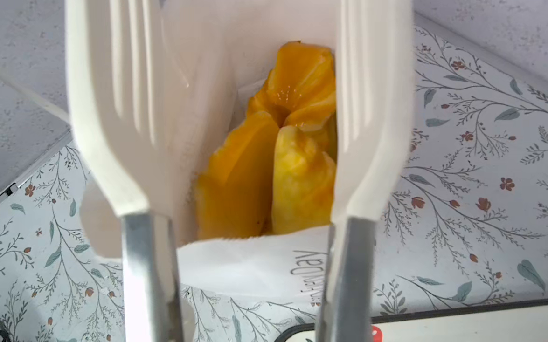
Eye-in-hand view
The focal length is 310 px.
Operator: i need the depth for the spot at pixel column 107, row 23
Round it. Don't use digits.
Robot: Six centimetres
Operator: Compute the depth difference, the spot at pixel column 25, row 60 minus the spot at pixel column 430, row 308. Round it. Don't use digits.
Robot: Seven centimetres
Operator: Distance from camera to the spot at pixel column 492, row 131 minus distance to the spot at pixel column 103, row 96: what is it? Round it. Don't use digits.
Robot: Thirty-eight centimetres
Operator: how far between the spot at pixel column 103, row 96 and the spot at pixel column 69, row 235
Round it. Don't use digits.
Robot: Forty-five centimetres
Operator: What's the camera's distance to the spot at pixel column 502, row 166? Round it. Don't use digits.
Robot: Forty-two centimetres
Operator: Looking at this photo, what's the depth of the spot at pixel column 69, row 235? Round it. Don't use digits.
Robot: Forty-two centimetres
